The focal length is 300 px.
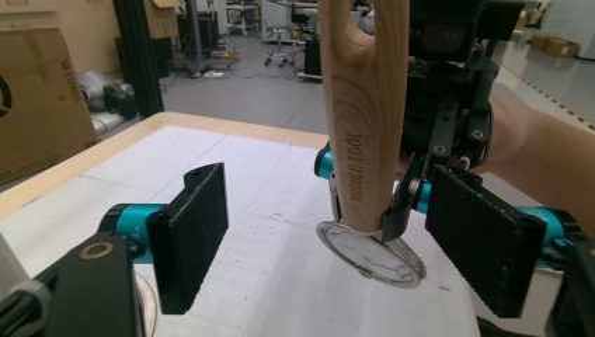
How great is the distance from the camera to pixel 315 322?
0.256 m

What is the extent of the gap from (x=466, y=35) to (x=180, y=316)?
0.941 ft

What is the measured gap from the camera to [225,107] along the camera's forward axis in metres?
2.501

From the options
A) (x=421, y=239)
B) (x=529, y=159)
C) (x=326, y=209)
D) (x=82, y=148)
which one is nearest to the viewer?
(x=529, y=159)

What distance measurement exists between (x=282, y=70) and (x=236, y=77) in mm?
620

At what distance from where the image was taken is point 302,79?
334.5 cm

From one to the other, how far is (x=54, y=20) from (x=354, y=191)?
10.238 feet

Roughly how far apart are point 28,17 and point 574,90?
188.07 inches

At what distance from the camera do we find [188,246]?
76mm

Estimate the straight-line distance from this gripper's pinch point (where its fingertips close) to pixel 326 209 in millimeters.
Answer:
282

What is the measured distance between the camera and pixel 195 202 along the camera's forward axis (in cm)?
8.1

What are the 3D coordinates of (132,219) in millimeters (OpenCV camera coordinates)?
(-42, 13, 77)

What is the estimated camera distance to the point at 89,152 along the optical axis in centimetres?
50.2

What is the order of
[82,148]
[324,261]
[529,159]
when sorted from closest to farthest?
[529,159] → [324,261] → [82,148]

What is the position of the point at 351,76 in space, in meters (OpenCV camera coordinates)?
(0.015, -0.025, 0.083)

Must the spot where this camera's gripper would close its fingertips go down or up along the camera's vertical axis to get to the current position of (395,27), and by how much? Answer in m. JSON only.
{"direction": "up", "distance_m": 0.042}

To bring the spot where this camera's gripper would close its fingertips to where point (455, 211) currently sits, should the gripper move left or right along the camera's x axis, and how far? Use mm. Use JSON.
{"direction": "right", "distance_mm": 35}

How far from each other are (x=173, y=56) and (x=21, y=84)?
2.144 meters

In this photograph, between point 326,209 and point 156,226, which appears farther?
point 326,209

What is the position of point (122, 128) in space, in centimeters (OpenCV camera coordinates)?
(-119.4, -26.6, 207.8)

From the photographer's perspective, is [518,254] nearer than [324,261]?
Yes

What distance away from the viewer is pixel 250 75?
340.8cm

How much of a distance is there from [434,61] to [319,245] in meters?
0.223

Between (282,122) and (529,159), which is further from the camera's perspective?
(282,122)

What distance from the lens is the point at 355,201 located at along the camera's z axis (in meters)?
0.121

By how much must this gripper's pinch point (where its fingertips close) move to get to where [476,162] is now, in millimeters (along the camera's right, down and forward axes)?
(83, -9, 45)

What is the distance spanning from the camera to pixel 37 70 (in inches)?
56.54
